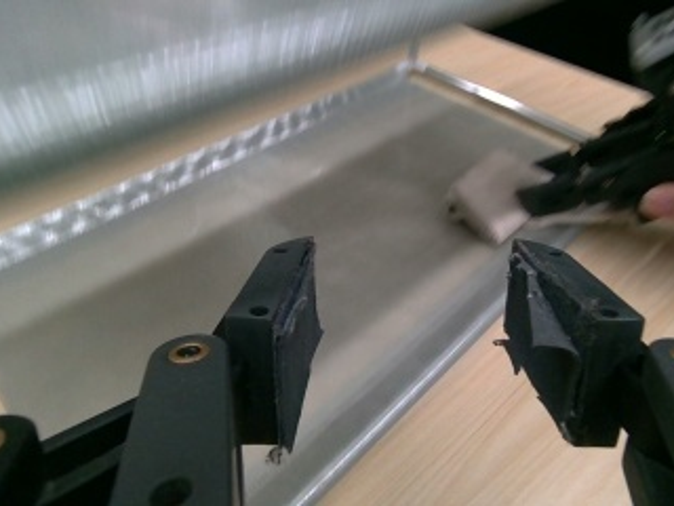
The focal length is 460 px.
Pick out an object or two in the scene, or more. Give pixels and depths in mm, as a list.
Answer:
- wooden table (477,422): 216 mm

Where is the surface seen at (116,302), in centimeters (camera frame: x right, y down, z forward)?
(-12.7, 2.9, 27.5)

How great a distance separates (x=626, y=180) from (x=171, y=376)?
0.895 feet

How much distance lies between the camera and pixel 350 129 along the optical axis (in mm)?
414

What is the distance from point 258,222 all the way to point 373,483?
0.189 metres

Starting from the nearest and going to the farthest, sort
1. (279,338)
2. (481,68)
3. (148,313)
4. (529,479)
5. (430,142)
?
(279,338), (529,479), (148,313), (430,142), (481,68)

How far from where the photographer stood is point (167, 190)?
0.353 m

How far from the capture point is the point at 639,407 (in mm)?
65

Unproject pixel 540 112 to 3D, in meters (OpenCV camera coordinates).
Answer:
(0.200, -0.137, 0.431)

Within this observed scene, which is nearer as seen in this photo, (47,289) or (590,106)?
(47,289)

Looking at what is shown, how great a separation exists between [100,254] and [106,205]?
5.2 centimetres

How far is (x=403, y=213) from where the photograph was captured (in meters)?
0.327

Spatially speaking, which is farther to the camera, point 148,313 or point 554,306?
point 148,313

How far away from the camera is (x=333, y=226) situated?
318 millimetres

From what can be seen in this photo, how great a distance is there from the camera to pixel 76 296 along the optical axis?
0.280 m

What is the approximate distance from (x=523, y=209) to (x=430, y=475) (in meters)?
0.192

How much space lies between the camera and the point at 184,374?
65mm

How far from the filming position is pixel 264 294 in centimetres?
8.0
